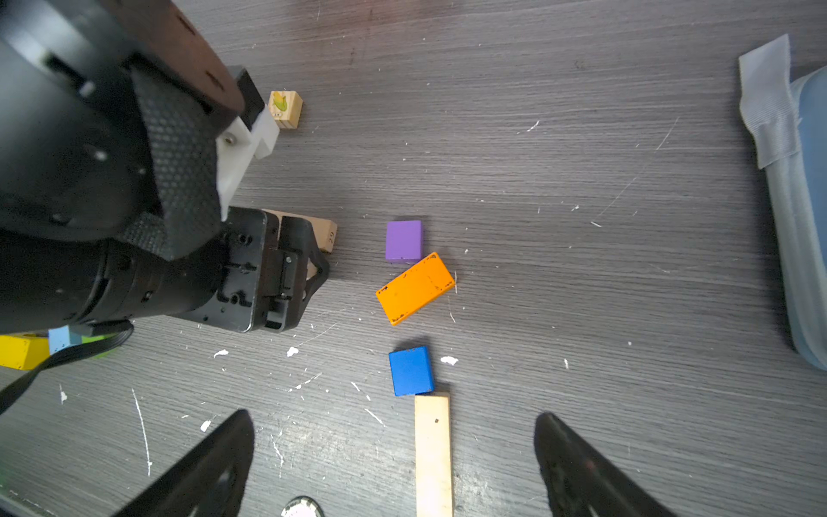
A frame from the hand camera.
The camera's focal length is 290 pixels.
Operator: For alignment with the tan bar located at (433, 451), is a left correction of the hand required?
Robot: No
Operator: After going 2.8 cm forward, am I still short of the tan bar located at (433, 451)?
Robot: Yes
